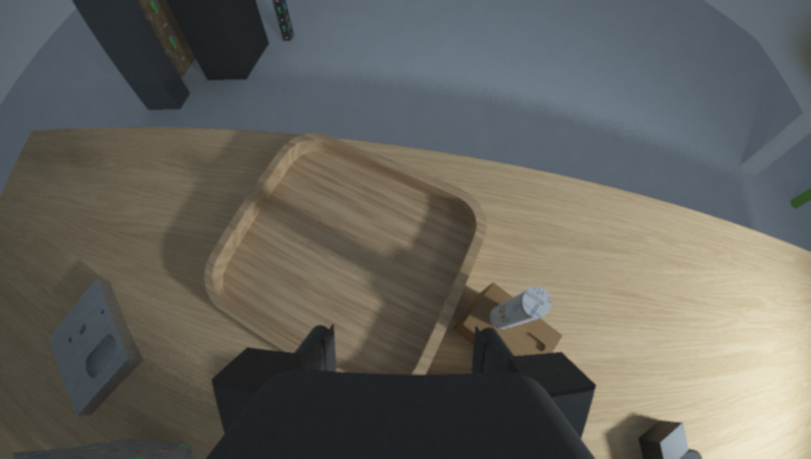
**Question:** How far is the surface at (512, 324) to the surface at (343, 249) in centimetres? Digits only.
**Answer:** 16.2

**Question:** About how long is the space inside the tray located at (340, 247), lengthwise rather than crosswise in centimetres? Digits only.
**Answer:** 19.8

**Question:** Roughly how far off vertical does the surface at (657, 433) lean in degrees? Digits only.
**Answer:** 0

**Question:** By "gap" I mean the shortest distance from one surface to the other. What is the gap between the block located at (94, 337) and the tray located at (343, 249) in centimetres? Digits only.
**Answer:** 12.2

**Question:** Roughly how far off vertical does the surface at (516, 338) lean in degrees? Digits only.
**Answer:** 90

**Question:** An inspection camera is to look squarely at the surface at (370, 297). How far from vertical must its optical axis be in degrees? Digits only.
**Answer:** 0

